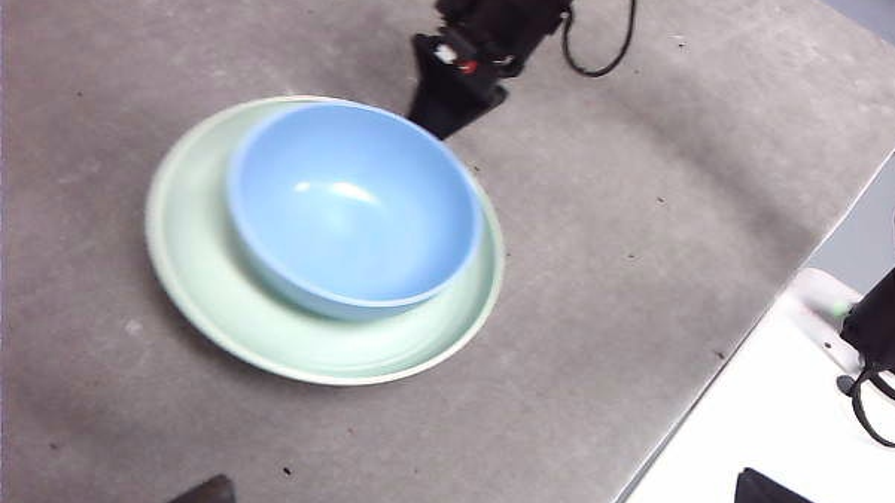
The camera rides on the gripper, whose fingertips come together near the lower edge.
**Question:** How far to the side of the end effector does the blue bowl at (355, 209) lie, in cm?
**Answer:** Left: 9.2 cm.

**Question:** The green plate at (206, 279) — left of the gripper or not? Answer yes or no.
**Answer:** Yes.

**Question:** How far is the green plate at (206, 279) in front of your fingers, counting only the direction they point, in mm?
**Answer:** 281 mm.

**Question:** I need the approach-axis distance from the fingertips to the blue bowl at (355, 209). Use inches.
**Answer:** 14.1 in.

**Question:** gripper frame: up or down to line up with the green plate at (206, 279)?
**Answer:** Down.

